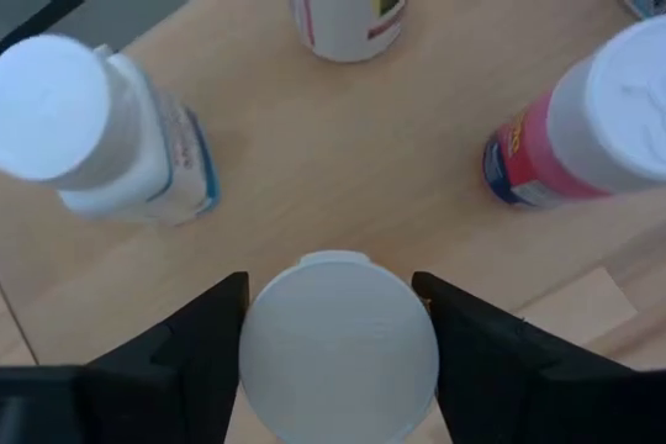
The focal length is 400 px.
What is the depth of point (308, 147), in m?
0.177
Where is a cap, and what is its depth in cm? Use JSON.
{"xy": [338, 353], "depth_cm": 8.5}
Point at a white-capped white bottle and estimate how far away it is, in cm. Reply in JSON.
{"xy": [94, 136], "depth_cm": 10.1}
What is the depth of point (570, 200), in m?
0.127
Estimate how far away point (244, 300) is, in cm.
9.9
